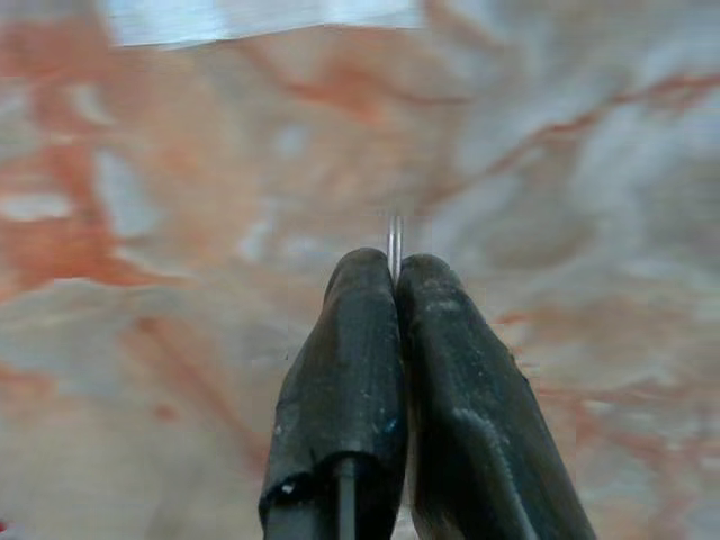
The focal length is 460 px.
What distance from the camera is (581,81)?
206mm

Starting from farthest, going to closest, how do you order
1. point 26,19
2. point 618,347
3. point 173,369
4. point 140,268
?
1. point 618,347
2. point 173,369
3. point 140,268
4. point 26,19

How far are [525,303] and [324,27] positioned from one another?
18.7cm

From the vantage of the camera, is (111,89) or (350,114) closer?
(111,89)

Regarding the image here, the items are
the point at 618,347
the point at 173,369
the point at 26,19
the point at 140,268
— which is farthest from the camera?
the point at 618,347

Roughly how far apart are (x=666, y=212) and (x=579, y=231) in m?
0.06

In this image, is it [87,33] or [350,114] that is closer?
[87,33]

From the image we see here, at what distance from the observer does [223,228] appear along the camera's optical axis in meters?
0.20

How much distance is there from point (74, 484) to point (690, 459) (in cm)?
51.5

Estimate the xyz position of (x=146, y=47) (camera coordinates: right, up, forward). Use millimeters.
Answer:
(-74, 74, 162)

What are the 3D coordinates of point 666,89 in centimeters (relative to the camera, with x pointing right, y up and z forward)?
(15.1, 8.0, 21.9)

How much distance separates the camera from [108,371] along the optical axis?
22.4 centimetres

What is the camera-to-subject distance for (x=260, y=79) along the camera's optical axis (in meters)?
0.17

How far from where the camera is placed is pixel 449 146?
20.7 centimetres

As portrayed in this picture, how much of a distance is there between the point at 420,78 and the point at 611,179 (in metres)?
0.12

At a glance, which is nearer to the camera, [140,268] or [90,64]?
[90,64]

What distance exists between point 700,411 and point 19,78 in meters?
0.51

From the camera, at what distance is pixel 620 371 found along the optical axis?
0.33 metres

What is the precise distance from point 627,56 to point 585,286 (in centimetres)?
12.9

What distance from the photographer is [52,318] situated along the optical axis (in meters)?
0.20

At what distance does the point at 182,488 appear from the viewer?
0.28m

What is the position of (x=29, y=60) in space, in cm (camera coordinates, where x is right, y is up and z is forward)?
(-11.2, 6.7, 15.6)

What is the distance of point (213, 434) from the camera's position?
0.26m
